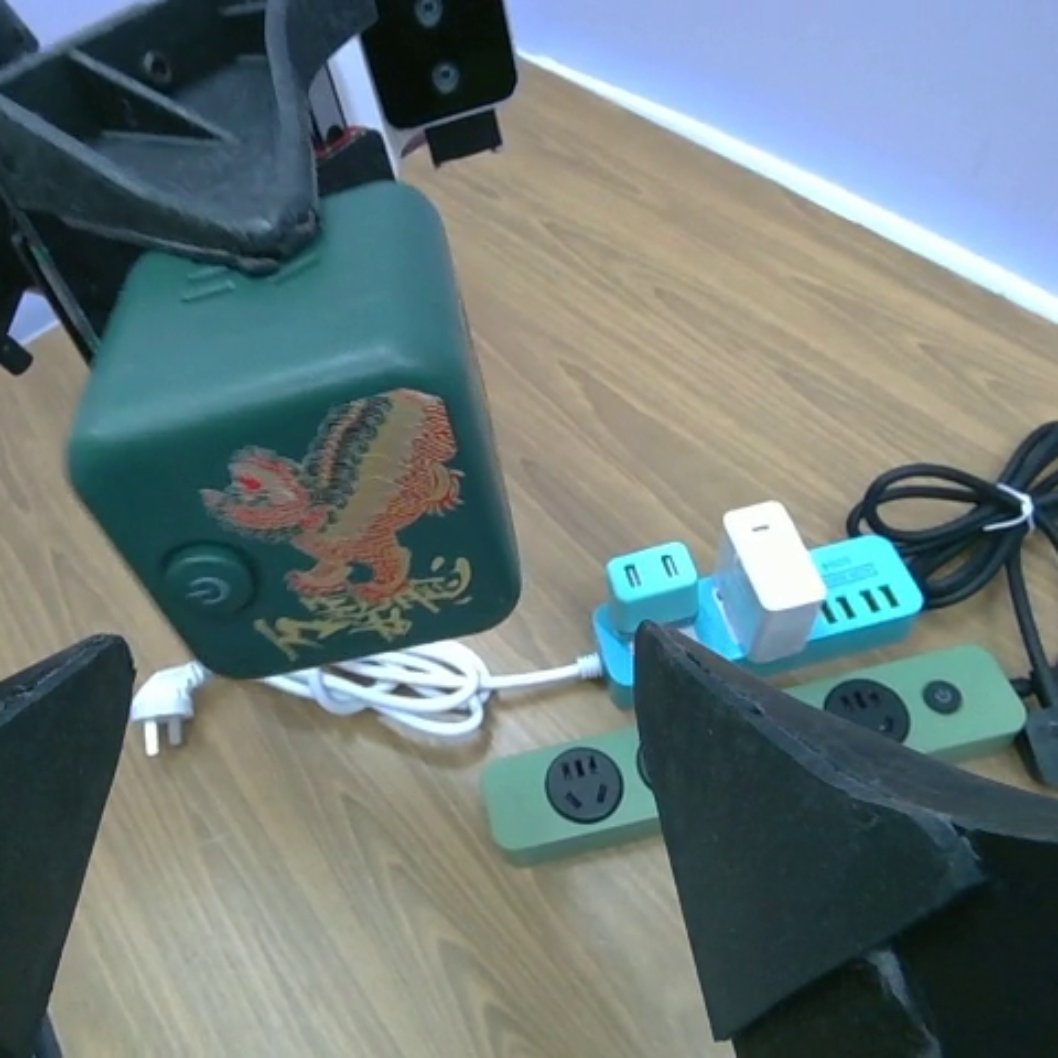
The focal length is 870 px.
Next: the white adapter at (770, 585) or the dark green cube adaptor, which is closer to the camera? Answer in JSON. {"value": "dark green cube adaptor"}
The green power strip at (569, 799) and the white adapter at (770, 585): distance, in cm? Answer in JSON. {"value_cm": 13.5}
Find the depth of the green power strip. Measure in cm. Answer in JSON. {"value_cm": 41.0}
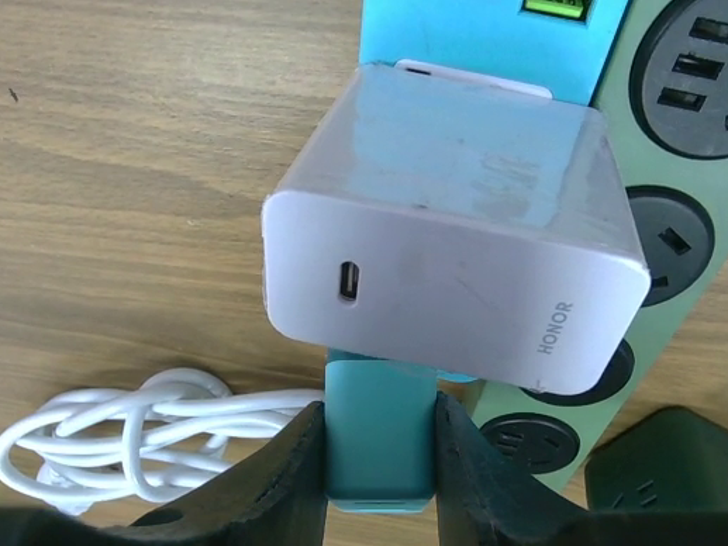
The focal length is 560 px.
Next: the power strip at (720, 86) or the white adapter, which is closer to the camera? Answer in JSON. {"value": "white adapter"}
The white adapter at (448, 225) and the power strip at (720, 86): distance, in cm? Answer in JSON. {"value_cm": 7.4}
